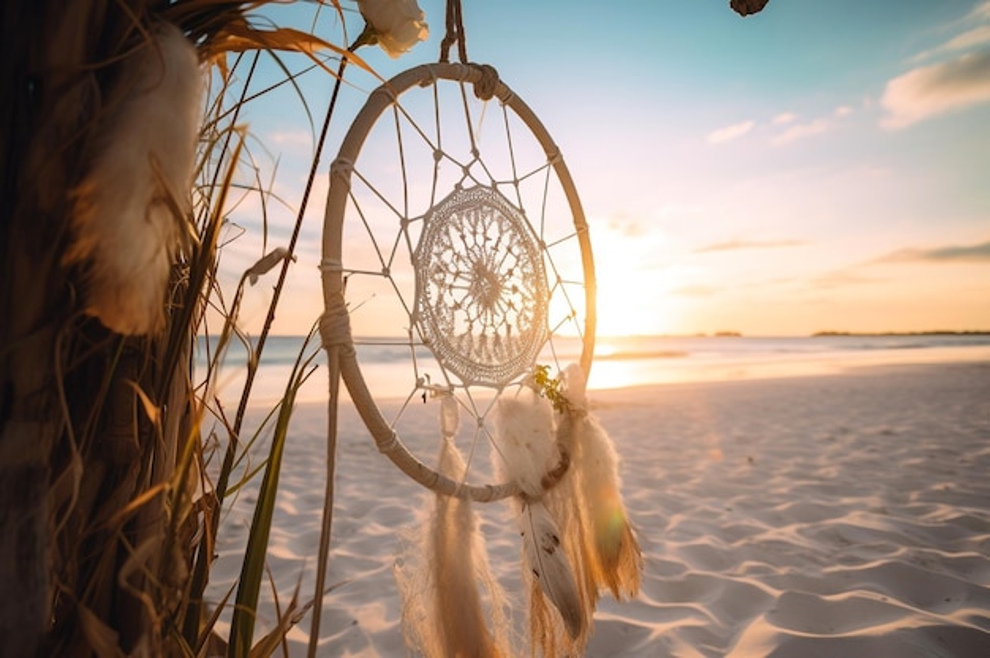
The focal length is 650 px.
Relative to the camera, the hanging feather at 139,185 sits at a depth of 35 cm.
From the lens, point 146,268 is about 36 cm away.
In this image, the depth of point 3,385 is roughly 35 cm.
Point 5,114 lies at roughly 35 cm from the camera.
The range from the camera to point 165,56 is 37 cm.
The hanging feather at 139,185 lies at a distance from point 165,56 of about 8 cm.
